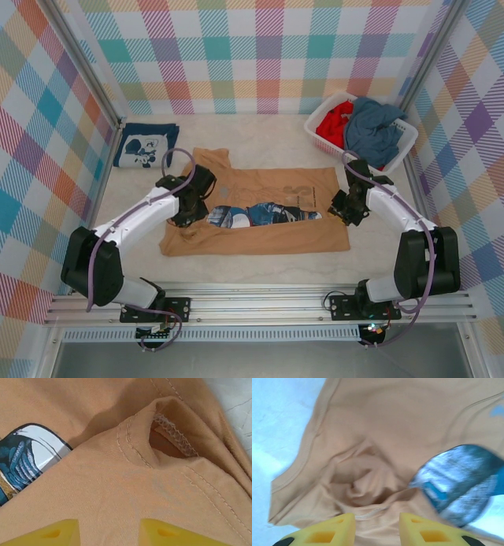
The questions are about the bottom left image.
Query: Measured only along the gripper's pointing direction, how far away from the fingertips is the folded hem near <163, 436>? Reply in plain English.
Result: Moving straight along its axis, the tool tip reaches the level of the folded hem near <163, 436> after 4.8 centimeters.
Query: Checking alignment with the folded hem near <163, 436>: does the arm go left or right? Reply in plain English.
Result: To reach the folded hem near <163, 436>, the hand has to go right.
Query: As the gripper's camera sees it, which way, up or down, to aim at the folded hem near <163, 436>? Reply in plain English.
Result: For the fingers to point right at the folded hem near <163, 436>, the wrist-cam view says move up.
